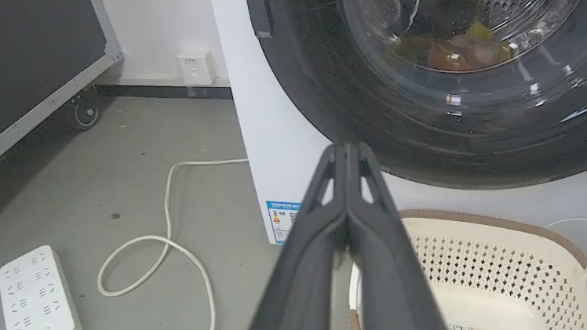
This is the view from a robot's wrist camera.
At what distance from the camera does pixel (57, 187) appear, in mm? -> 1023 mm or so.
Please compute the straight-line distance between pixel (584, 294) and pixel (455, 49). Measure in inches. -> I'd say 13.9 in.
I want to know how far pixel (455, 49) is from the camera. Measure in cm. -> 44.2 cm or so.
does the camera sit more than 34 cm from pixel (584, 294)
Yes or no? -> yes
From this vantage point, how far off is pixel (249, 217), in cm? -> About 82.9 cm.
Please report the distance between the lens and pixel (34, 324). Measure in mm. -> Approximately 692 mm.
